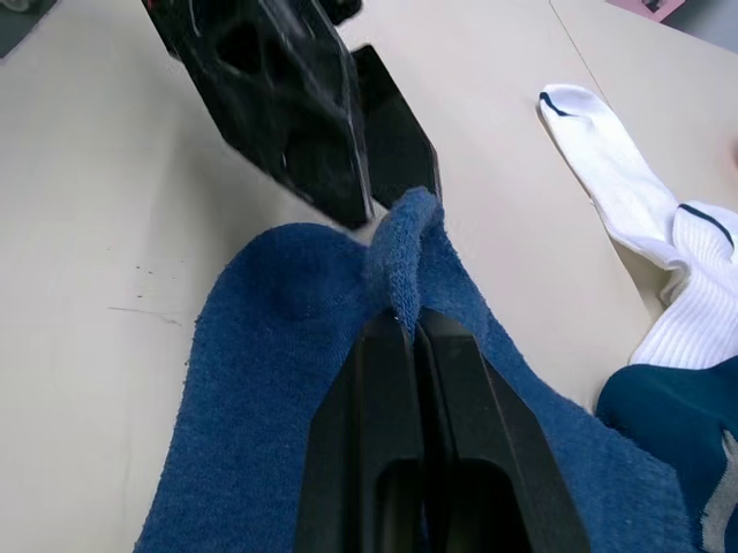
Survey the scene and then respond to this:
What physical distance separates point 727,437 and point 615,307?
7.6cm

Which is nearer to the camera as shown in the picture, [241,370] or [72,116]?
[241,370]

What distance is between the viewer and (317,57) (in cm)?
8.9

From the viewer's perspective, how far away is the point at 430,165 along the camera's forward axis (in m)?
0.142

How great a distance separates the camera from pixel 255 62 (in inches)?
3.78

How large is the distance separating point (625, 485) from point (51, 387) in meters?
0.180

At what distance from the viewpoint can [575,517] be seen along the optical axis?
0.053 meters

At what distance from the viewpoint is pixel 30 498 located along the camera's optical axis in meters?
0.109

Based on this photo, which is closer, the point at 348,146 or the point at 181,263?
the point at 348,146

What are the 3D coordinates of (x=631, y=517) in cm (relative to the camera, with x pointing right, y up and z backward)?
(8.4, -7.8, -14.2)

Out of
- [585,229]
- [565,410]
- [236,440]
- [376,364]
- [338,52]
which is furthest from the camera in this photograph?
[585,229]

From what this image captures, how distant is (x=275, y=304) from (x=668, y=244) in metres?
0.222

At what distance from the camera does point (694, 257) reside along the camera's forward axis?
24.6 cm

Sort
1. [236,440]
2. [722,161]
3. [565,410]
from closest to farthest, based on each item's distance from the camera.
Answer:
[236,440] < [565,410] < [722,161]

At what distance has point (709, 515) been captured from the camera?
154 mm

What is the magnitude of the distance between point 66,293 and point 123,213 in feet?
0.121

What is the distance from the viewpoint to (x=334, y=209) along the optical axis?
0.112m

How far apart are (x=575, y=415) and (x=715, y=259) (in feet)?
0.544

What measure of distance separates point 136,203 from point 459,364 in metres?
0.147

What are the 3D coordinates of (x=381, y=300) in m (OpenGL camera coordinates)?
(0.003, -0.005, -0.095)

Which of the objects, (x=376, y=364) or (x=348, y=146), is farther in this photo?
(x=348, y=146)

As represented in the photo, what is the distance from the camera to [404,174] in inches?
5.65

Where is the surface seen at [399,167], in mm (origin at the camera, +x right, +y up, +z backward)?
(10, 34, -144)
